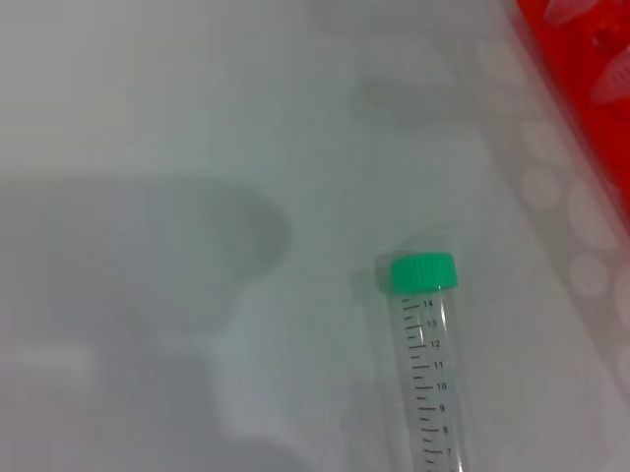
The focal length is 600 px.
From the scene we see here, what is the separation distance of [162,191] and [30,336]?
5.4 cm

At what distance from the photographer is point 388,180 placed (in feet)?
0.663

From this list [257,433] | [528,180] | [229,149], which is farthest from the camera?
[528,180]

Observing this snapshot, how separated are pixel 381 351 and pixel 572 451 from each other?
72 millimetres

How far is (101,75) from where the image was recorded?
18.4cm

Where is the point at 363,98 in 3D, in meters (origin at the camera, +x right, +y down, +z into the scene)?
(0.019, -0.048, 0.208)

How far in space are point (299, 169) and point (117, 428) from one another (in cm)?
9.3

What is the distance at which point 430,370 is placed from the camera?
0.181m

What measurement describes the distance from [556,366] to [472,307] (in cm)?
3.5

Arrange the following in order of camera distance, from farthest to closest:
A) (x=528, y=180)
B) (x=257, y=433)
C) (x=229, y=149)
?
(x=528, y=180), (x=229, y=149), (x=257, y=433)

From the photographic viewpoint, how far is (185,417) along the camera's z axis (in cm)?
16.4

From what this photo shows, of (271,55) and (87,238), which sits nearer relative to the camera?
(87,238)

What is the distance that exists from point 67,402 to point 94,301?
1.06 inches

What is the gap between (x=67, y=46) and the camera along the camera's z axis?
0.183 meters

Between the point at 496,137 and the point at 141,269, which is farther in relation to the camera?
the point at 496,137

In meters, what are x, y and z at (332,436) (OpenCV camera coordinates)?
(0.007, 0.057, 0.173)

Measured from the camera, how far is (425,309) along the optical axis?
7.32 inches

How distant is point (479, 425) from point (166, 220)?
11.4 cm

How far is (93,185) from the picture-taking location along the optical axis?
0.569ft

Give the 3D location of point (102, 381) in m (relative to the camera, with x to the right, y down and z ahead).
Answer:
(-0.055, 0.038, 0.161)

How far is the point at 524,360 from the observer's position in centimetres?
19.8

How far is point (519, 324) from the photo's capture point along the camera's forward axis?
0.661 feet

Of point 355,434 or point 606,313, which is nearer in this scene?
point 355,434
